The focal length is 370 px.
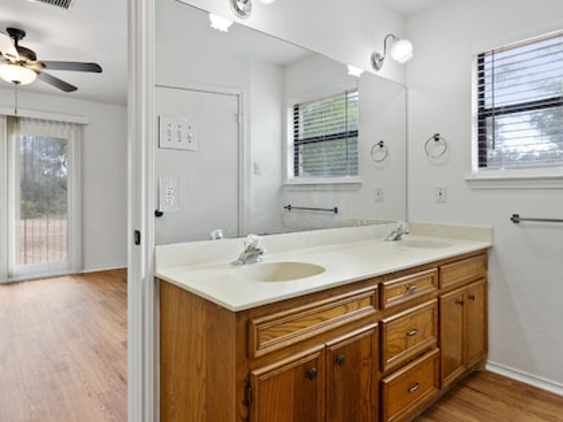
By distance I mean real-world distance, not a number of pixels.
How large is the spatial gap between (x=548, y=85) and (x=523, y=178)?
542 mm

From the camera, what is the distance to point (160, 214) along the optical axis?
1.47m

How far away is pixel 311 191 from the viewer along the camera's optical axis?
7.26 feet

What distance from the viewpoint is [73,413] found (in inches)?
72.5

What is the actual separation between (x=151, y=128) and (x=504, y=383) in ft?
7.99

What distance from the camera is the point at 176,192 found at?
1552 mm

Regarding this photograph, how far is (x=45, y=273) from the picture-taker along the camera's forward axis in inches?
181

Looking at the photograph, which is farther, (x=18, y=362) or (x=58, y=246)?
(x=58, y=246)

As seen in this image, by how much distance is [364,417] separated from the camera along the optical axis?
1.50 metres

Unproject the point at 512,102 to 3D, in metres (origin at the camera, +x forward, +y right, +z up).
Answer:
(2.32, 1.40, 0.67)

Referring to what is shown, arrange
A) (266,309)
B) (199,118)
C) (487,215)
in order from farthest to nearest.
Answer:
(487,215)
(199,118)
(266,309)

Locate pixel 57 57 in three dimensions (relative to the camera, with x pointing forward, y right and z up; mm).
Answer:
(3462, -2262, 1547)

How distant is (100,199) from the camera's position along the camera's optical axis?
5.02 meters

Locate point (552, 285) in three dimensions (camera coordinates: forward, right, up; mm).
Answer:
(2203, 1520, -415)

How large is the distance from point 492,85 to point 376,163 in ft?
2.78

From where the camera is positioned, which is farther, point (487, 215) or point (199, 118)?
point (487, 215)

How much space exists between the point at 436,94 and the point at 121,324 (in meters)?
3.04

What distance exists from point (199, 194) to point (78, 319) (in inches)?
90.1

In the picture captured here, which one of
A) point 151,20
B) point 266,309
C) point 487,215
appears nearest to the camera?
point 266,309

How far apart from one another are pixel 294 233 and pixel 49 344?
2056mm

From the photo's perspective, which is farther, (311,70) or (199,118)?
(311,70)

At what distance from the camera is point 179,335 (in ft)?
4.35

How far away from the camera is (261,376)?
1.13 m
